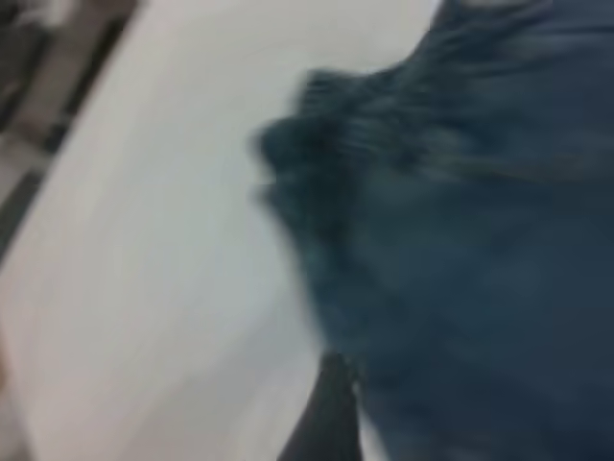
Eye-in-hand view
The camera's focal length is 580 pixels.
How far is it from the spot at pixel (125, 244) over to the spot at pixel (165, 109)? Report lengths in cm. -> About 14 centimetres
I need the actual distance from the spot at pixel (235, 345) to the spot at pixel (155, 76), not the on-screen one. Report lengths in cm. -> About 35 centimetres
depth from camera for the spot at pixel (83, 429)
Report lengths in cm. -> About 52 centimetres
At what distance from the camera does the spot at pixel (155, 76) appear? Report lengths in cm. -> About 63 centimetres
